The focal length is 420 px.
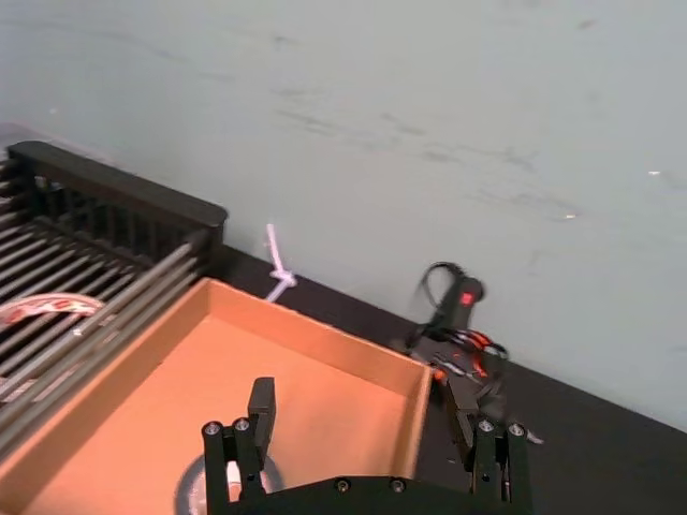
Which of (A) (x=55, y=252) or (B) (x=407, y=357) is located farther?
(A) (x=55, y=252)

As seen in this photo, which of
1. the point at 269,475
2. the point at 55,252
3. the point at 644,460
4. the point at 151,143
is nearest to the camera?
the point at 269,475

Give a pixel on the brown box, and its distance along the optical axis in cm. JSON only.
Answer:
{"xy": [312, 327], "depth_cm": 34.3}

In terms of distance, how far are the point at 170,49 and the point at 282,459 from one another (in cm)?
37.1

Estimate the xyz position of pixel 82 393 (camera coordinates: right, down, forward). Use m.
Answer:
(-0.155, 0.076, 0.246)

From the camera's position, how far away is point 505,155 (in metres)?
0.333

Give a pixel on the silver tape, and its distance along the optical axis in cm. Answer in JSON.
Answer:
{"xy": [191, 488], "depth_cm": 25.1}

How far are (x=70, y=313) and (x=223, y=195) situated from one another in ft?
0.606

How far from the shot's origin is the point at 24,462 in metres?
0.216

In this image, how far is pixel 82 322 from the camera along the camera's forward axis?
0.241 meters

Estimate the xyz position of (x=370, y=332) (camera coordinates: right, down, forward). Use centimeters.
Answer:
(2.3, 6.5, 40.3)

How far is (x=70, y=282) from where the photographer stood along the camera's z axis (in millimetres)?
354

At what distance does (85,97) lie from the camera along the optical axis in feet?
1.494

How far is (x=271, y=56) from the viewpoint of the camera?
36.1 cm

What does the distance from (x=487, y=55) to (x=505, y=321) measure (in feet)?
0.764

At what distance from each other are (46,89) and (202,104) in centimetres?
21.2

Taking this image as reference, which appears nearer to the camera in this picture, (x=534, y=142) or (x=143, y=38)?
(x=534, y=142)

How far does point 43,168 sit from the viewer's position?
0.368 meters

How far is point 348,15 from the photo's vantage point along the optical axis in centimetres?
32.6
